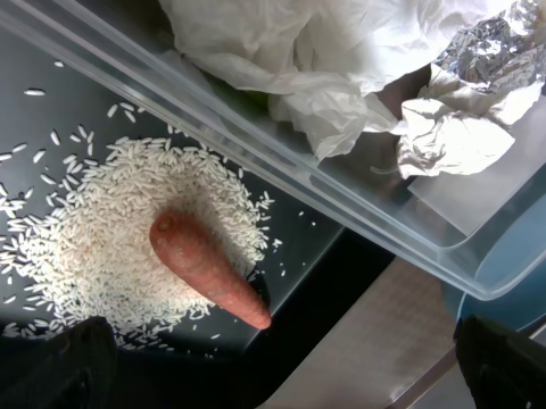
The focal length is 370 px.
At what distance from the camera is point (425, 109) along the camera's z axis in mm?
192

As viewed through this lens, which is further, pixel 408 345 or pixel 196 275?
pixel 408 345

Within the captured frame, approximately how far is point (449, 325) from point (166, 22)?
16.48 inches

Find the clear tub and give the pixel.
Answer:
[405,256]

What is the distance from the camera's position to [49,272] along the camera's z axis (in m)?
0.20

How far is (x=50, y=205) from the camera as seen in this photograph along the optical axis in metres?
0.18

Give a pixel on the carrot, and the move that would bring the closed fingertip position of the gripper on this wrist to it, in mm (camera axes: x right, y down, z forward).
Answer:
(209, 267), offset (-34, -1, 98)

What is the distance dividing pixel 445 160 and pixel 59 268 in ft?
0.72

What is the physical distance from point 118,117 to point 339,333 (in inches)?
10.41

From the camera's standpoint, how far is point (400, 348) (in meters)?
0.40

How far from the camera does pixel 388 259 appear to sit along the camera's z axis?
23.5cm

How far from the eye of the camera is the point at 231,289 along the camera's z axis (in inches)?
8.41

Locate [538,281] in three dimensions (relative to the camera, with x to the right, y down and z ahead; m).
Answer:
(0.280, 0.081, 0.378)

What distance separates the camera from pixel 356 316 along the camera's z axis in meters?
0.33

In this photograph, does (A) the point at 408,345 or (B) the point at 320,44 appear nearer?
(B) the point at 320,44

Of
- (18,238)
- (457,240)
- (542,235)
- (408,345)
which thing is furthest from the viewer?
(408,345)

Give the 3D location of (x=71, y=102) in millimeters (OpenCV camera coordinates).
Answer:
(-85, -43, 157)

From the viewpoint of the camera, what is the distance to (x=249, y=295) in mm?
231

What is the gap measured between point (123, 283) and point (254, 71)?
14.4cm
